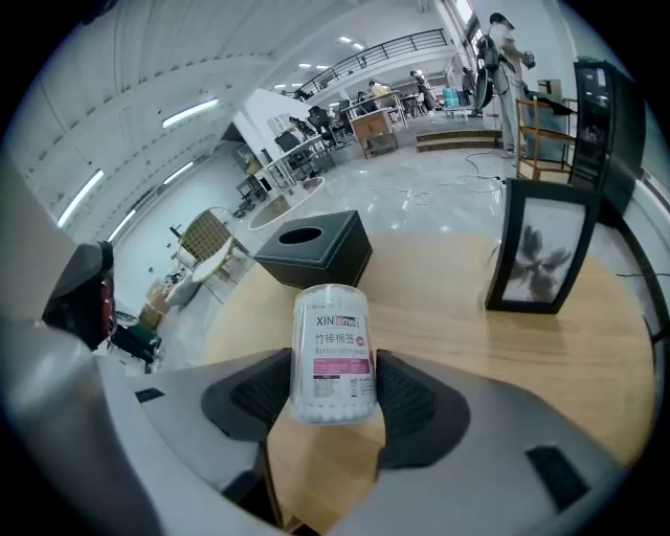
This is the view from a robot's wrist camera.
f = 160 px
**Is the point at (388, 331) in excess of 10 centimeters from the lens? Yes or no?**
Yes.

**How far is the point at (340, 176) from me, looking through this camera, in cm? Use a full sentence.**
The camera sees the point at (340, 176) at a depth of 248.7 centimeters.

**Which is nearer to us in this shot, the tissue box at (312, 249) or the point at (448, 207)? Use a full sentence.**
The tissue box at (312, 249) and the point at (448, 207) differ in depth, and the closer of them is the tissue box at (312, 249).

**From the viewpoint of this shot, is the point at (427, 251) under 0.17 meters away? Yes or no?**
No.

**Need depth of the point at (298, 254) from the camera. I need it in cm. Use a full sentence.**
From where the picture was taken, the point at (298, 254) is about 23.8 centimeters away.

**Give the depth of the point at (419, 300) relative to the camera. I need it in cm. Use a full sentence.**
The point at (419, 300) appears at a camera distance of 21.1 centimeters.

